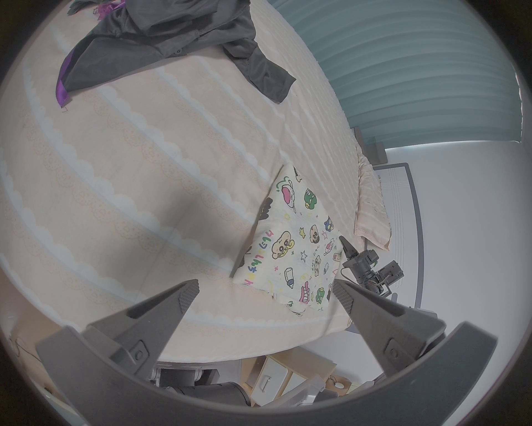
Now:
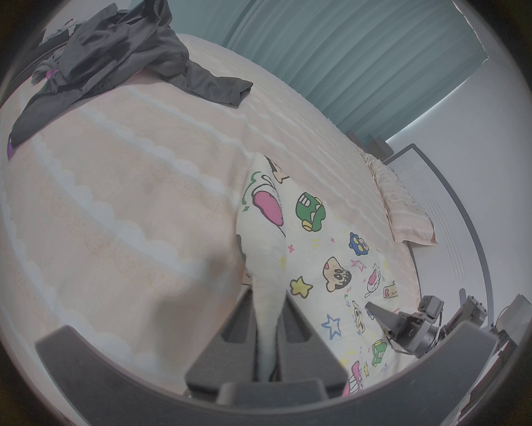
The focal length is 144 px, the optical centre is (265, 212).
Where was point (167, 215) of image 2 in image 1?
[242, 189]
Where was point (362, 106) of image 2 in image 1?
[378, 110]
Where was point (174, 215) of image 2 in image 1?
[245, 189]
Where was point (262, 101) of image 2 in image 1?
[297, 95]
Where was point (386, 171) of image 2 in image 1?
[372, 177]
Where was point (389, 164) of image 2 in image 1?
[378, 170]
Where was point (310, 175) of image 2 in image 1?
[311, 172]
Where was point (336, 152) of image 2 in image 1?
[336, 151]
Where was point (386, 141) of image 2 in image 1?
[386, 150]
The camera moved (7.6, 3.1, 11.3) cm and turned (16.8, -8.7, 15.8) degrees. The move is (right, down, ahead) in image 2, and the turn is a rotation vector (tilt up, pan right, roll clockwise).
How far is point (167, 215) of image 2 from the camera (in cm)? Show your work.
Match in image 1: (242, 189)
Lens distortion: too large to triangulate
Estimated depth ~ 10.1 cm
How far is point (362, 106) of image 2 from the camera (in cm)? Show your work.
Match in image 1: (378, 110)
Lens distortion: too large to triangulate
Estimated depth ~ 101.1 cm
